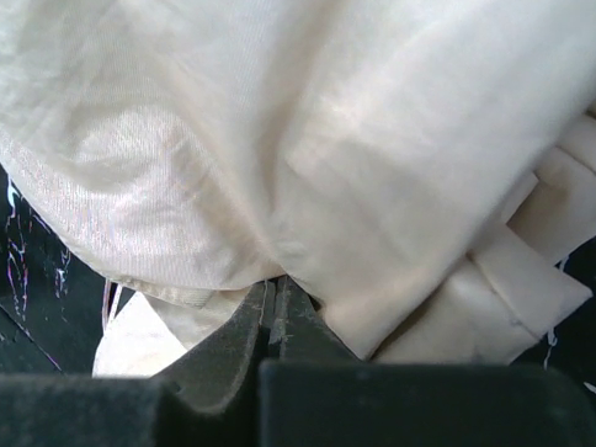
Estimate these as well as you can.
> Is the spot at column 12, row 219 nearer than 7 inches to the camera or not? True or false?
false
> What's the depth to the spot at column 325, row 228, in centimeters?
11.4 centimeters
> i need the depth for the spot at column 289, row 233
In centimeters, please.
12.0 centimeters
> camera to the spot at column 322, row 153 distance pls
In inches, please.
4.2 inches
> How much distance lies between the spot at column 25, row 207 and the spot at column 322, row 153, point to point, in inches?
8.3 inches
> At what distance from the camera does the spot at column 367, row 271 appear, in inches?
4.4 inches
